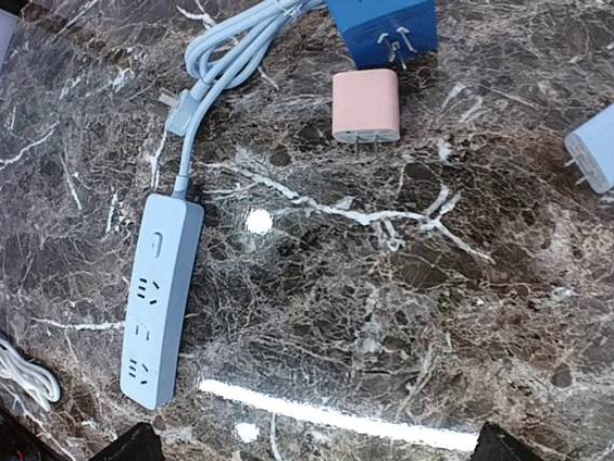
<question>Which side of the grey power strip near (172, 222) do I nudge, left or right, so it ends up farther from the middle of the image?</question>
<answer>right</answer>
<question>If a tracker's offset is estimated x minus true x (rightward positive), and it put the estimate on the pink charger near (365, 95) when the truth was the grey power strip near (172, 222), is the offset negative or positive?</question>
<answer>positive</answer>
